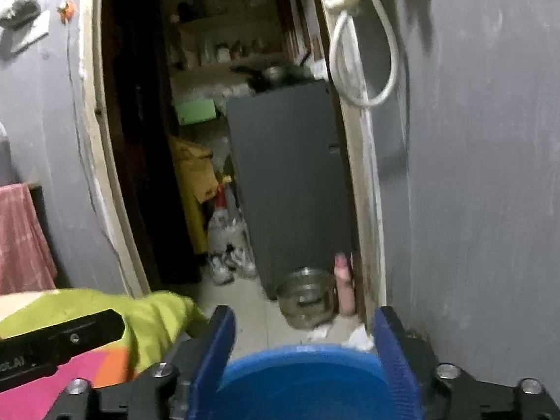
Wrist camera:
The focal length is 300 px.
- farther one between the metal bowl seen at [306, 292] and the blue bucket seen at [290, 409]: the metal bowl
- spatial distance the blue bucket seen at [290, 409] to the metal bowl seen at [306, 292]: 69.5 cm
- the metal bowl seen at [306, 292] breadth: 20.6 cm
